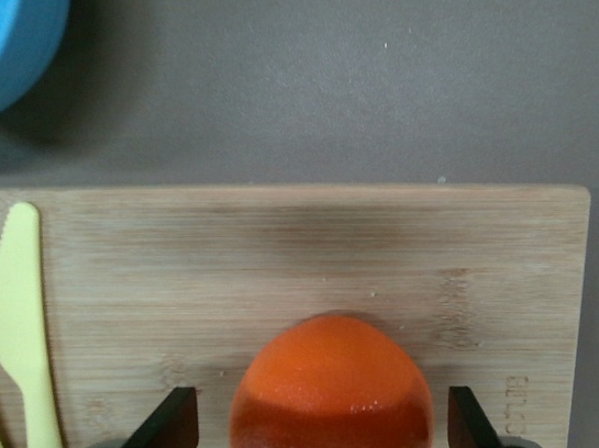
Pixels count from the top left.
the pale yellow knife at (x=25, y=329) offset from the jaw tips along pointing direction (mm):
15
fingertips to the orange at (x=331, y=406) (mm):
30
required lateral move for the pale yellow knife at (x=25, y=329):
left
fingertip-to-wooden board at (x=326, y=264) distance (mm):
52
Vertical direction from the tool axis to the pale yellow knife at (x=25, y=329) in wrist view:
up
